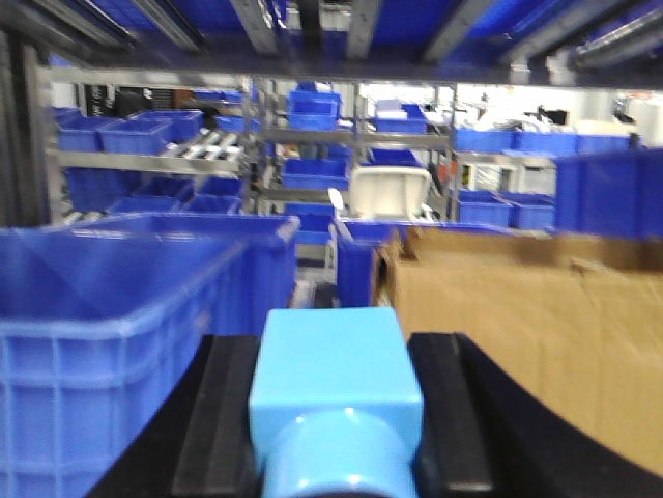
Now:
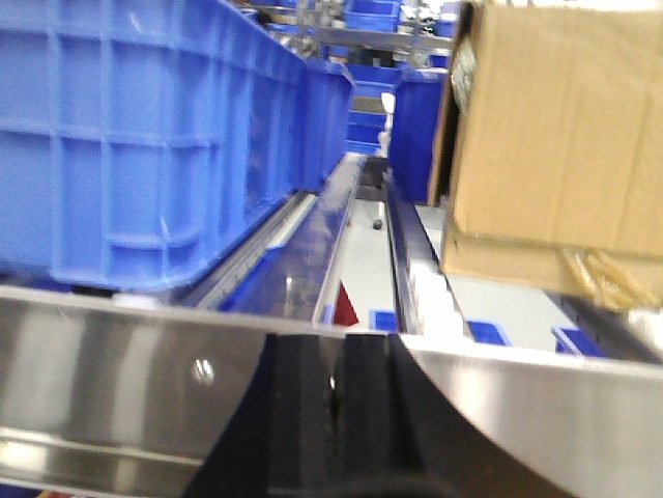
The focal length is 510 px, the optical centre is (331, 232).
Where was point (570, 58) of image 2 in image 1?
[472, 312]
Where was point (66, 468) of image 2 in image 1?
out of view
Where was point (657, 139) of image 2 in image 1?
[554, 379]
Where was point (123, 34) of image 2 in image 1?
[72, 380]
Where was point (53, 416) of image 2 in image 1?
out of view
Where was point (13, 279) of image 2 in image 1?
out of view
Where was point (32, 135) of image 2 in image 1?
out of view
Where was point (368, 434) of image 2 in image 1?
on the gripper
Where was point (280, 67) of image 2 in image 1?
[223, 278]
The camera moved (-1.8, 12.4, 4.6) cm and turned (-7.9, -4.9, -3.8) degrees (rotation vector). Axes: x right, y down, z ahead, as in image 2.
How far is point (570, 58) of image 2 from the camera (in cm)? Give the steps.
Same point in image 1: (472, 312)
Lens distortion: small
Without the rotation = (472, 312) rotated by (7.9, 4.9, 3.8) degrees = (515, 253)
Shift in y = 253 − 58 = 195 px
Pixels from centre = 253 − 232 = 21 px
Depth = (focal length × move down − pixels from centre × move ahead) / shift = (510 × 12.4 − 21 × 4.6) / 195 = (6324 − 96.6) / 195 = 6227.4 / 195 = 31.9 cm
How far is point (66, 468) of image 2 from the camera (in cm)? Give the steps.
Same point in image 1: out of view, so can't triangulate
Depth by eye ≈ 22.7 cm
